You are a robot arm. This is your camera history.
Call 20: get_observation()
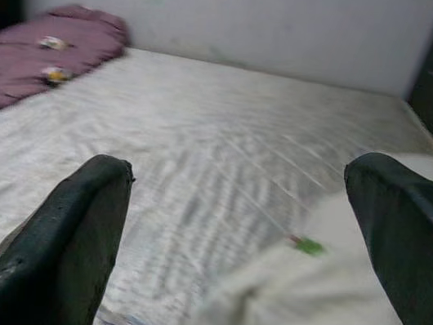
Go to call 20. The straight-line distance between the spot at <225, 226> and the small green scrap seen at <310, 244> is 22.4 cm.
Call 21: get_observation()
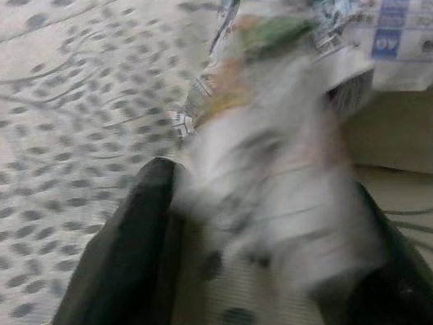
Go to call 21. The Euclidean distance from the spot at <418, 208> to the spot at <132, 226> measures 7.9 cm.
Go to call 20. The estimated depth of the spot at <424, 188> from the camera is 7.4 cm.
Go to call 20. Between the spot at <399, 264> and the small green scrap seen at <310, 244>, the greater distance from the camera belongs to the small green scrap seen at <310, 244>.
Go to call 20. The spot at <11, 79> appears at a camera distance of 100.0 cm.
